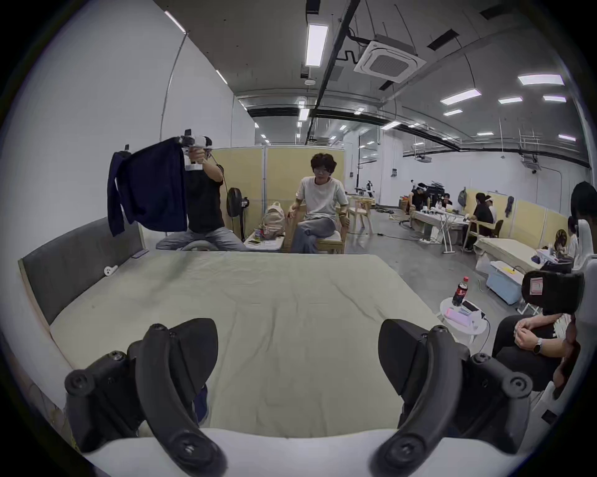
Estimate the distance from the camera to the bed @ [291, 322]. Not visible? Then just say "absent".
0.63 m
